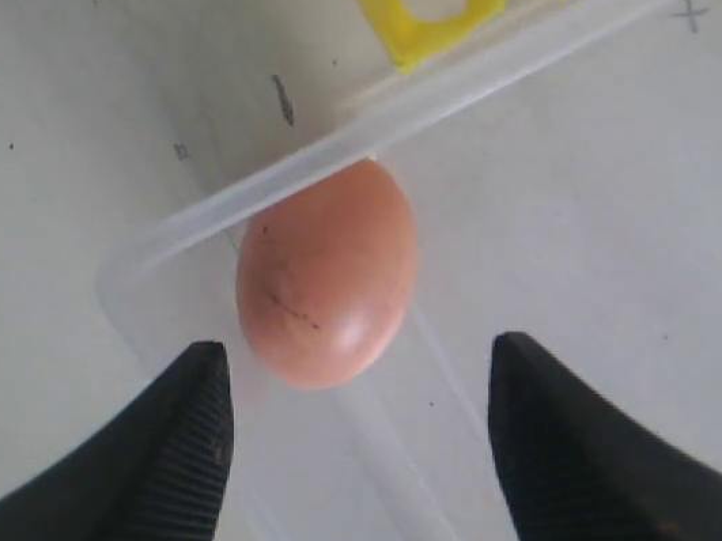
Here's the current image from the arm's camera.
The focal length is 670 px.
The tray @ (394,23) within 0.049 m of the fingers' ends? Yes or no? Answer: no
Check the distance from my fingertips to the box @ (283,180). Use m. Tell me briefly. Answer: The Euclidean distance from the gripper fingertips to the box @ (283,180) is 0.076 m.
